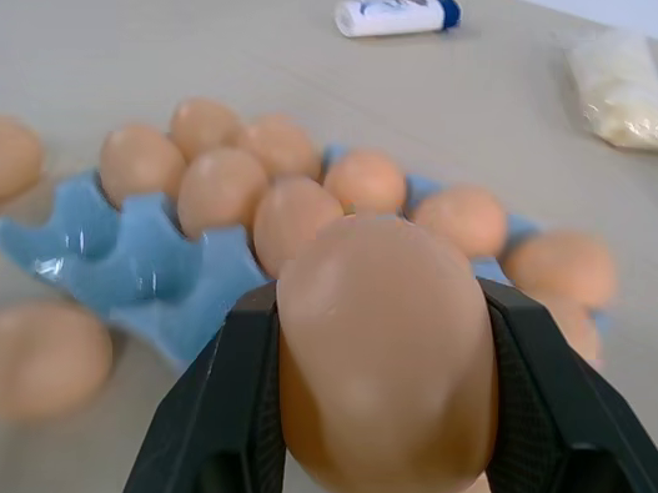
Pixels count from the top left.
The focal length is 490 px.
Looking through the camera, the surface at (577,117) is about 38.7 centimetres away.
From the lens, the surface at (170,268) is about 21.6 centimetres away.
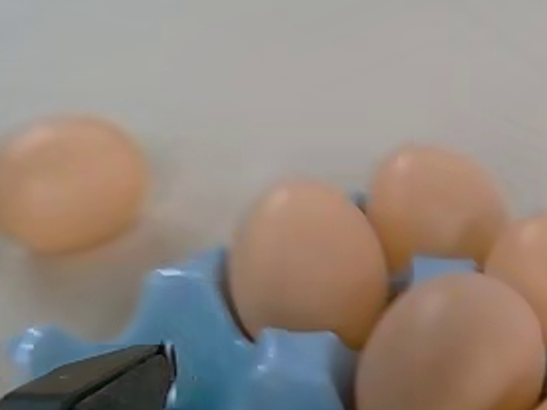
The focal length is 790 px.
Looking through the camera, the surface at (205,349) is about 20.1 centimetres away.
From the lens, the surface at (353,234) is about 20.7 centimetres away.
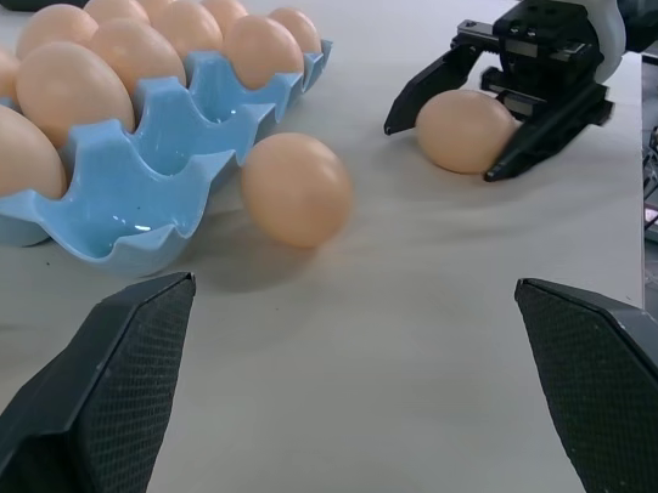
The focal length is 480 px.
Looking through the camera, the surface at (377,340) is about 15.4 centimetres away.
From the lens, the surface at (139,400) is about 7.1 centimetres away.
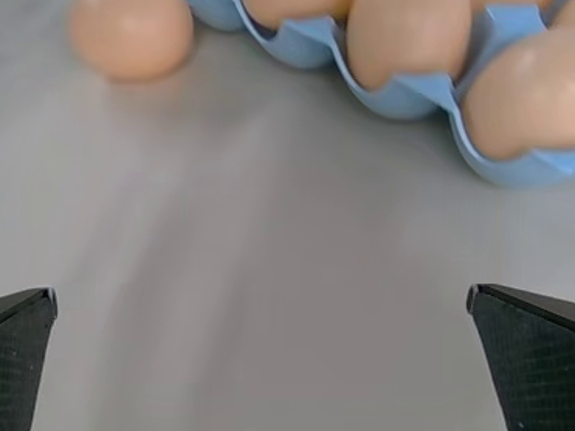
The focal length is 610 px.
Looking through the camera, the surface at (107,183) is about 21.9 centimetres away.
From the lens, the surface at (48,2) is about 30.8 centimetres away.
